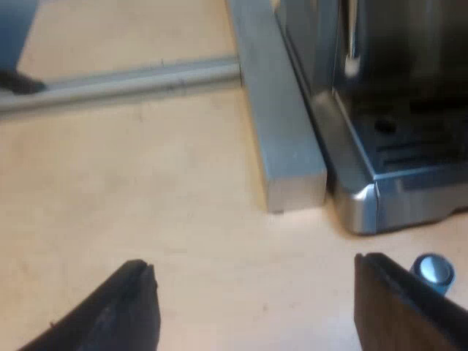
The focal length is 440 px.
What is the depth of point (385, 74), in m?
0.412
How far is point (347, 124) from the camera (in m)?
0.388
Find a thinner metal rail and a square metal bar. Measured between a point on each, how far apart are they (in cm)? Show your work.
Thinner metal rail: pixel (117, 81), depth ≈ 50.0 cm
Square metal bar: pixel (281, 125), depth ≈ 40.1 cm
Offset in the image plane ≈ 18.6 cm
Depth offset = 50.0 - 40.1 = 9.9 cm
Total distance = √(offset in the image plane² + depth offset²) = √(18.6² + 9.9²) = 21.1 cm
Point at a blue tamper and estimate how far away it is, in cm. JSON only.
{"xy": [433, 269], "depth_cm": 30.7}
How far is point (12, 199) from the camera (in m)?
0.432
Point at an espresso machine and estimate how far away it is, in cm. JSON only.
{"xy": [380, 146], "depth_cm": 36.7}
